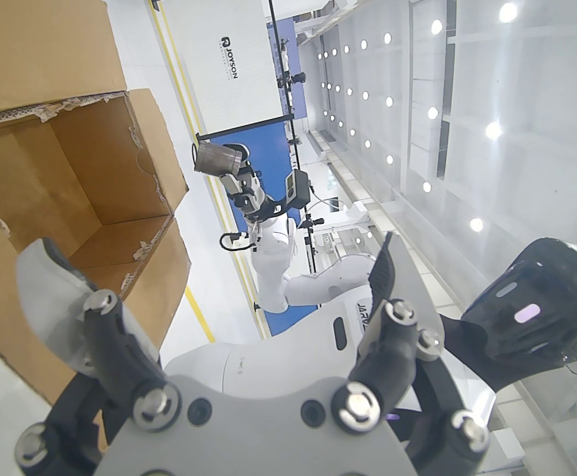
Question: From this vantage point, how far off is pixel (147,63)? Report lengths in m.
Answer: 2.018 meters

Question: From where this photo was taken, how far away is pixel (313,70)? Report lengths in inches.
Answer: 294.4 inches

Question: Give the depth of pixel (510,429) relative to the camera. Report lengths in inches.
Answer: 152.7 inches

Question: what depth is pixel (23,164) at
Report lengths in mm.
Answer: 326 millimeters

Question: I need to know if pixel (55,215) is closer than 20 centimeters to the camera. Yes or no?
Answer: no

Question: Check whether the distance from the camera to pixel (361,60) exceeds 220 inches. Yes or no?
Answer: yes

